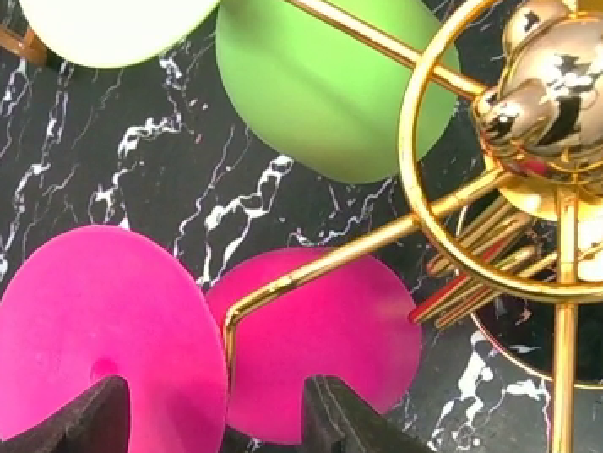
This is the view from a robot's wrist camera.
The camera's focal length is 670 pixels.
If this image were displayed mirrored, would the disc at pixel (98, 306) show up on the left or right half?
right
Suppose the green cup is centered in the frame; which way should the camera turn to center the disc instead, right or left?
left
